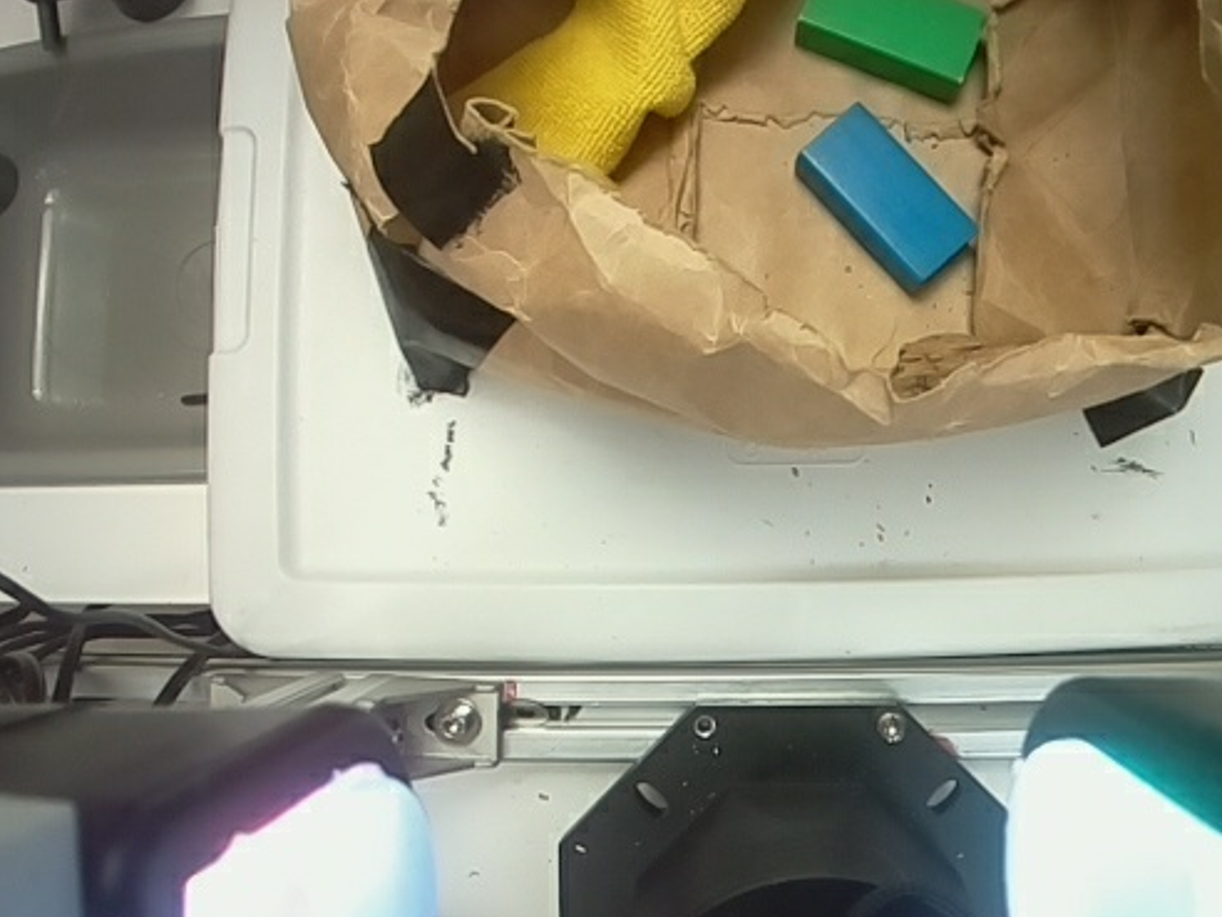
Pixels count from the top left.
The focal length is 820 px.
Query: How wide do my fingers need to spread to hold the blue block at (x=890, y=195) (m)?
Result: 0.032
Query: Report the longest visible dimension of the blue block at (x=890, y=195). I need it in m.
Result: 0.062
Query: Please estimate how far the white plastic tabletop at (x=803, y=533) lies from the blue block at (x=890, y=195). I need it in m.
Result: 0.118
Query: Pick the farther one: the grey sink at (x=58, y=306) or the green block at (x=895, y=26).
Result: grey sink
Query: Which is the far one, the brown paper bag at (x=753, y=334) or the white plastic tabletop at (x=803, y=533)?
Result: white plastic tabletop
